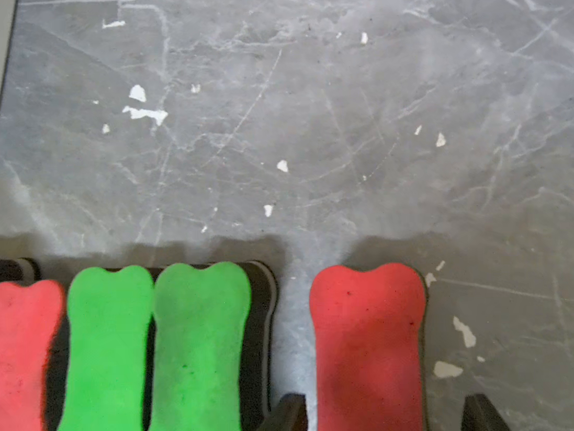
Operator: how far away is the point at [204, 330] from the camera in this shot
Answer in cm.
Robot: The point at [204, 330] is at a depth of 13.3 cm.
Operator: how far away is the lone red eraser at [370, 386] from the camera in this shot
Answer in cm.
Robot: The lone red eraser at [370, 386] is at a depth of 10.6 cm.
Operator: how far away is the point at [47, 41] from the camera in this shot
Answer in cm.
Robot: The point at [47, 41] is at a depth of 21.4 cm.
